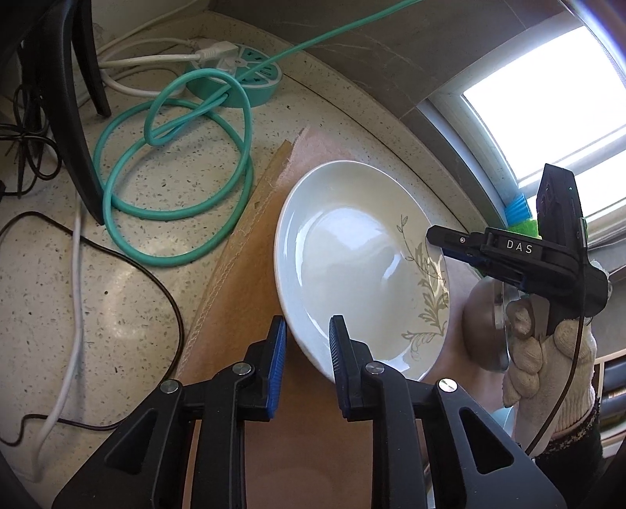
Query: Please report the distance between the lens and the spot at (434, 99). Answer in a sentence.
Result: The camera is 33.1 cm from the spot at (434, 99).
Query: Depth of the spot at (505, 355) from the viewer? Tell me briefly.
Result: Roughly 18.2 cm.
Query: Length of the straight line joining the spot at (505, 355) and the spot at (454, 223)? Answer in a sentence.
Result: They're about 29.3 cm apart.
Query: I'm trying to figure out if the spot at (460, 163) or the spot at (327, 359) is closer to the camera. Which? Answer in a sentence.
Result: I'd say the spot at (327, 359).
